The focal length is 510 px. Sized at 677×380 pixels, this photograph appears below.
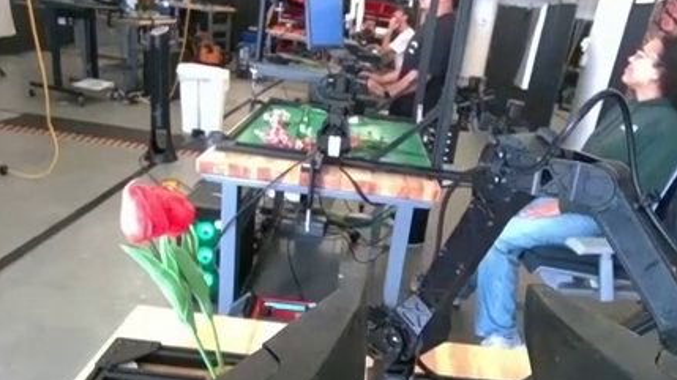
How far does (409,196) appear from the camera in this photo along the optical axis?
1.61 metres

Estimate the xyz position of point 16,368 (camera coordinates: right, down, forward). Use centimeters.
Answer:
(-113.2, 63.6, 192.6)

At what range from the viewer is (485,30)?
4648 mm

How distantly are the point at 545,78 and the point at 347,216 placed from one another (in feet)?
9.00

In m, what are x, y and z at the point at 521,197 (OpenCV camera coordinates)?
(0.181, 0.007, 0.488)

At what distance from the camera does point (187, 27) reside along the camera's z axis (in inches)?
205.41

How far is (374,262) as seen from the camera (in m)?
2.48

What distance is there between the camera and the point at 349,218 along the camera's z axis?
276.1cm

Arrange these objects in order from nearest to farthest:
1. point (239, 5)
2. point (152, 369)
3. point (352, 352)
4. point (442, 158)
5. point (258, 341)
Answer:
1. point (352, 352)
2. point (152, 369)
3. point (258, 341)
4. point (442, 158)
5. point (239, 5)

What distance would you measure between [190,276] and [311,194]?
1198mm

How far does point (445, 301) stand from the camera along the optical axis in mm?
584

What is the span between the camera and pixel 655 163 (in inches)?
58.45

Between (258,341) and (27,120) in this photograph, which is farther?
(27,120)

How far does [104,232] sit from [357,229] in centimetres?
141.0

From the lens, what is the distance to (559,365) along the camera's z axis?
0.267ft

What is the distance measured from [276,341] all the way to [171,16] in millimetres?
5700

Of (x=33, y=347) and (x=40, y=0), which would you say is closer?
(x=33, y=347)

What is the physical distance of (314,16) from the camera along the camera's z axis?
282.2 centimetres

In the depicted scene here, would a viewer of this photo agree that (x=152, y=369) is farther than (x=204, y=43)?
No

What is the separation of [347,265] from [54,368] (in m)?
1.21

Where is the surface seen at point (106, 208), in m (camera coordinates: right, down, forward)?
(-1.378, 0.121, 3.268)

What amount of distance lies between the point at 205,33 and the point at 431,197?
4235 millimetres

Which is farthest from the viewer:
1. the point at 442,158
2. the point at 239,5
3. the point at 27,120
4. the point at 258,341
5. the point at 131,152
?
the point at 239,5
